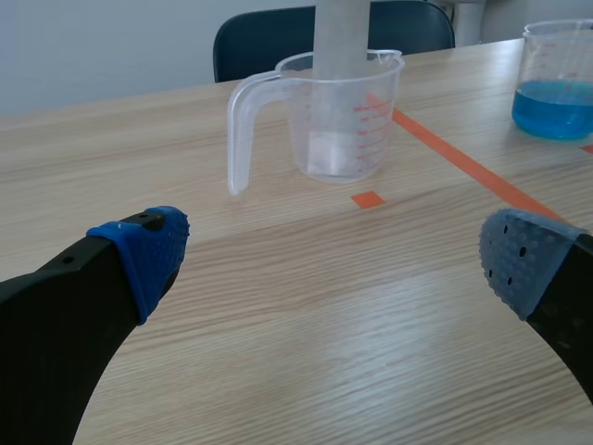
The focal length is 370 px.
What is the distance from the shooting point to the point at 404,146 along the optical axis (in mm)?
347

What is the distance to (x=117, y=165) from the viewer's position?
14.01 inches

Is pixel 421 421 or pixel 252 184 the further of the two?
pixel 252 184

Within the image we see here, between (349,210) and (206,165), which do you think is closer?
(349,210)

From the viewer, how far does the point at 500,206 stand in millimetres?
259

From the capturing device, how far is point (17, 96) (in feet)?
3.493

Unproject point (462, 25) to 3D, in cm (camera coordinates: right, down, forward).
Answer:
(84.6, -105.7, 187.0)

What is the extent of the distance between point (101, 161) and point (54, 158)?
0.060 m

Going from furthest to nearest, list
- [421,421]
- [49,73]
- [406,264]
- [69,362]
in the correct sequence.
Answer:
[49,73] > [406,264] > [421,421] > [69,362]

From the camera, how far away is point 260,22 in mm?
649

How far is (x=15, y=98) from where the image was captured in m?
1.064

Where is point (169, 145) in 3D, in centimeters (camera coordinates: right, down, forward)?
(-13.9, -9.0, 38.8)

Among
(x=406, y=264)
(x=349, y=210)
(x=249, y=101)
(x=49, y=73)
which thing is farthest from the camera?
(x=49, y=73)

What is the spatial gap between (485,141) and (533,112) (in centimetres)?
4.8

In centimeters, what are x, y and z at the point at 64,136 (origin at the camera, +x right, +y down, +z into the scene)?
(-28.0, -11.0, 42.9)

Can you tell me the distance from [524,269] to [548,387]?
3.94 inches

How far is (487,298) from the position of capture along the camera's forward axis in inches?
7.61

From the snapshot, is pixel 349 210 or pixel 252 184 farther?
pixel 252 184

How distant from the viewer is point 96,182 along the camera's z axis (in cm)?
32.9

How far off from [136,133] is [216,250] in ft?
0.852

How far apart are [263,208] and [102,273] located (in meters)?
0.202

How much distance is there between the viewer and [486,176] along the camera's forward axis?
0.292 m

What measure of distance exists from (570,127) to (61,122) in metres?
0.574
